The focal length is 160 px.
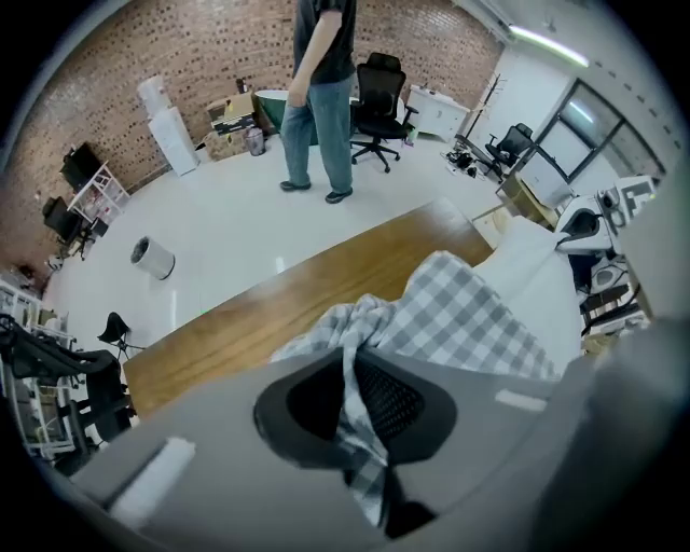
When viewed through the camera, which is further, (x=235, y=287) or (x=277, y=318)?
(x=235, y=287)

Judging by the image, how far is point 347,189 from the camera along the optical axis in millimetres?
1392

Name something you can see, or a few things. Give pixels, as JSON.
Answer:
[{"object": "checked pillowcase", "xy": [463, 318]}]

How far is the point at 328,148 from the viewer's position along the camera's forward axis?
3.333 ft

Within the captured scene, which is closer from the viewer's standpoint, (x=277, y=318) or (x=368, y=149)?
(x=277, y=318)

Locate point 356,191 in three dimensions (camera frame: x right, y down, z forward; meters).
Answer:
(0.066, -0.814, 1.572)

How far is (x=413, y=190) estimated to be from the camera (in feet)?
5.615

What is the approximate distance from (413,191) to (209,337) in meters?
2.062

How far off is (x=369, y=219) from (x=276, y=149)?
170.0cm

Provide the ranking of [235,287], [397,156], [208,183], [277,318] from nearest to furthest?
[277,318] < [235,287] < [208,183] < [397,156]

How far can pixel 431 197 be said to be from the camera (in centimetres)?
170.5

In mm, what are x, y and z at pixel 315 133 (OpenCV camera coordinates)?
(-454, -1810, 1739)

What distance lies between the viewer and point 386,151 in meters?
1.894

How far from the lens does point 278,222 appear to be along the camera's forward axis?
1.323 metres

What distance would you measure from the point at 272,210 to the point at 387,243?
1.356 meters

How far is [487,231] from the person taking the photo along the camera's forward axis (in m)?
1.633

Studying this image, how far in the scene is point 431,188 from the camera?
179.7 centimetres

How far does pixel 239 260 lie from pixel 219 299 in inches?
13.30
